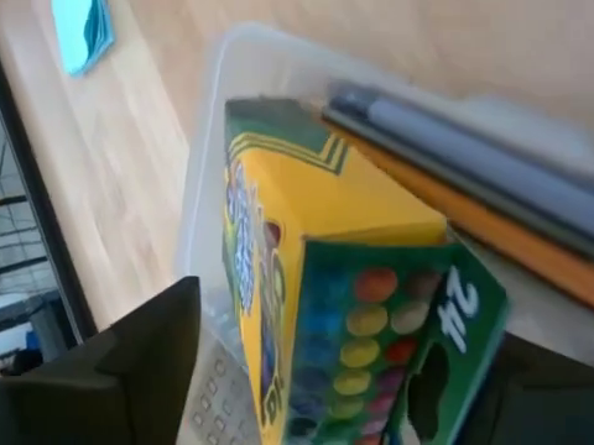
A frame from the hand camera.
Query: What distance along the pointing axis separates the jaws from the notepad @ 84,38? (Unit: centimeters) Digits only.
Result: 21.5
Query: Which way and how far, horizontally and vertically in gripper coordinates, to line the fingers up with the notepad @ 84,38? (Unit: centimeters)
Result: 13.0 to the left and 8.4 up
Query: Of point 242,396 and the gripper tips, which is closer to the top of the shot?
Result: The gripper tips
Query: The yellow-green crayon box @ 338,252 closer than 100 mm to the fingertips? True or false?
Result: True
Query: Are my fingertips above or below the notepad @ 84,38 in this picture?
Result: Below
